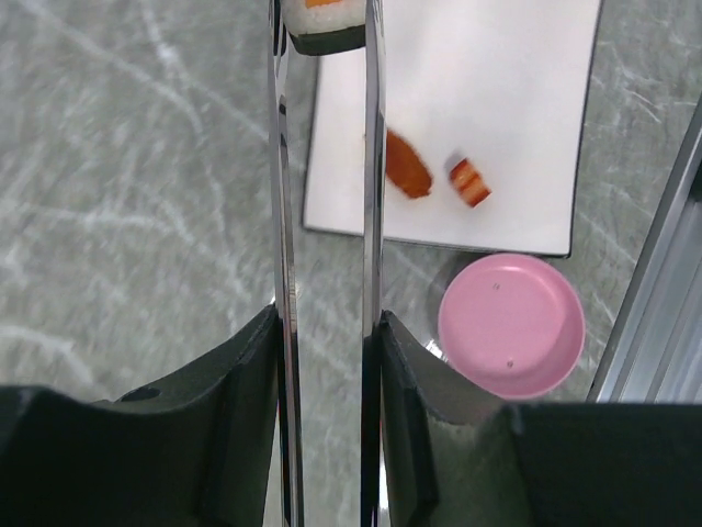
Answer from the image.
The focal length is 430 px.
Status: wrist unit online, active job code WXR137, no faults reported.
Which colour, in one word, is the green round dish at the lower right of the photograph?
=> Pink
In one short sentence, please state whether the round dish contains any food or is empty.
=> The round dish is empty of food.
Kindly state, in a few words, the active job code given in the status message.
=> Job code WXR137
49 cm: is the flat white square plate at (x=516, y=99) farther than that from the camera? (Y/N)
=> N
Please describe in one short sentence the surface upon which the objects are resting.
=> The objects are resting on a grey, marble-patterned surface with pale veins.
Please estimate how far the shallow round pink dish at (x=510, y=323) lies from the flat white square plate at (x=516, y=99).
=> 18.1 cm
What depth does the camera see the spot at pixel (x=455, y=396) at?
=> 7.6 cm
